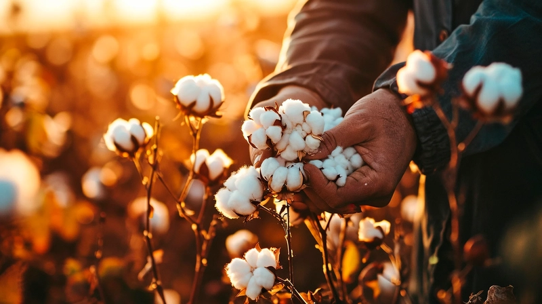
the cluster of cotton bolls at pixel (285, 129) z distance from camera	65 centimetres
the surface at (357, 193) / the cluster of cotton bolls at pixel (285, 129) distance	9 centimetres
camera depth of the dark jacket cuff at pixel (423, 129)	73 centimetres
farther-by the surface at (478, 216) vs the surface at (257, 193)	16 centimetres
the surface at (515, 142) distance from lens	79 centimetres
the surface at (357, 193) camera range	67 centimetres
